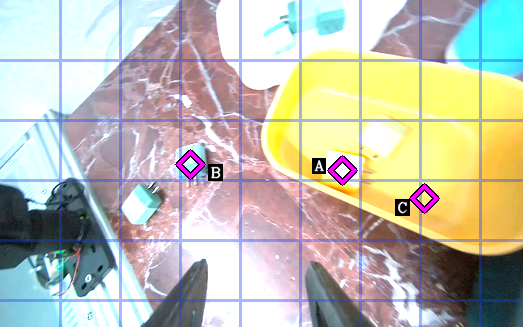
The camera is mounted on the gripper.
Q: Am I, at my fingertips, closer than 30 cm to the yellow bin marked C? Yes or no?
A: Yes.
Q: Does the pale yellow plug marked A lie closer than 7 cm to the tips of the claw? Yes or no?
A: No.
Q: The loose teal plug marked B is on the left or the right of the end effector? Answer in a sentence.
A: Relative to the end effector, the loose teal plug marked B falls on the left.
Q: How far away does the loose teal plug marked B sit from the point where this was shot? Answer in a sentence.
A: From the look of it, the loose teal plug marked B is 27.8 cm from the camera.
